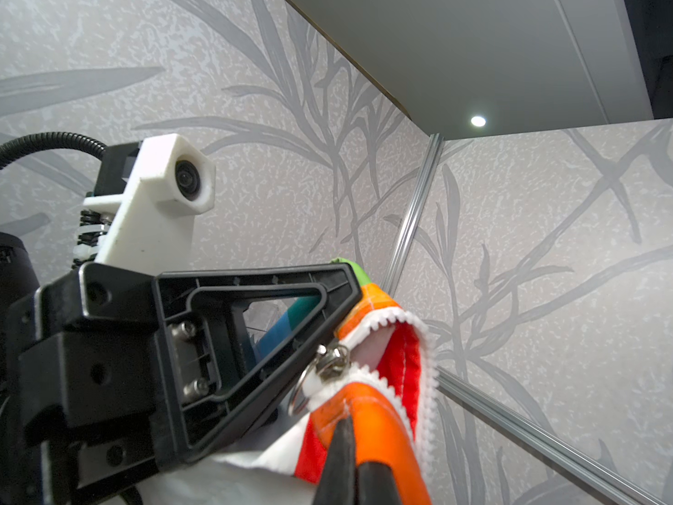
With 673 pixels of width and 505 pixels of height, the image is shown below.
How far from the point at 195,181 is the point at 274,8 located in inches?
23.09

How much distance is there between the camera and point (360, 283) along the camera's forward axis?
0.12m

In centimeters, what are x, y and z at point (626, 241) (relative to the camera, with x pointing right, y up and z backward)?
(49.7, 1.8, -50.3)

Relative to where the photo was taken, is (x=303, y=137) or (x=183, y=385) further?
(x=303, y=137)

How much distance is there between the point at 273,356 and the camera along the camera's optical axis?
4.58 inches

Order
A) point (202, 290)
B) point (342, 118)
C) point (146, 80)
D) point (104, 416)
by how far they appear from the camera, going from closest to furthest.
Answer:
point (104, 416)
point (202, 290)
point (146, 80)
point (342, 118)

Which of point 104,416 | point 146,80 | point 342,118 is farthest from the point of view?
point 342,118

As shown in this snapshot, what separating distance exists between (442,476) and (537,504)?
179 mm

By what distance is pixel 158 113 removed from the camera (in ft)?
1.75

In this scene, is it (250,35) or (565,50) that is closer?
(250,35)

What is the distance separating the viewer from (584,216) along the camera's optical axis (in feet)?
1.84

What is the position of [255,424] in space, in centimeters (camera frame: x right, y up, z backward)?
(-3.2, -6.4, -12.5)

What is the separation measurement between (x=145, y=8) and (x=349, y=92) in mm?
391

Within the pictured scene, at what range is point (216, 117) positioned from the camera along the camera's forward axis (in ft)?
1.91

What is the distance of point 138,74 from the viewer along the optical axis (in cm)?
51.2

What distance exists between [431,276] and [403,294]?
0.323 feet

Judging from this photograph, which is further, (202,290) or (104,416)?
(202,290)

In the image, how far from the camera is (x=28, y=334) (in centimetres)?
10.2

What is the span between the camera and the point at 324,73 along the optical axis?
67.6cm

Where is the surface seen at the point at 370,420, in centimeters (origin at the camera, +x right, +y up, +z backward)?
(1.0, -4.4, -8.6)

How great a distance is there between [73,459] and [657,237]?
0.71m

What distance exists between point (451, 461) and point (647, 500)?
1.021ft

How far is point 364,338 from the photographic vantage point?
0.390 ft
